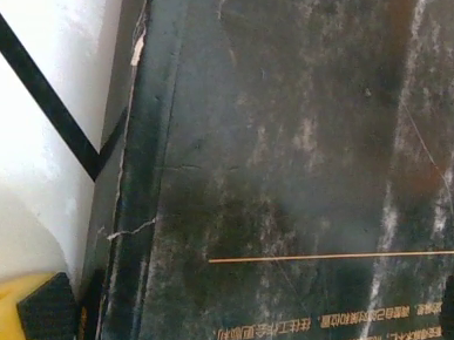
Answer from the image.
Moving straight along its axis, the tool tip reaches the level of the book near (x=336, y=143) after 3 cm.
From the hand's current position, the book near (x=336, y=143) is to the right.
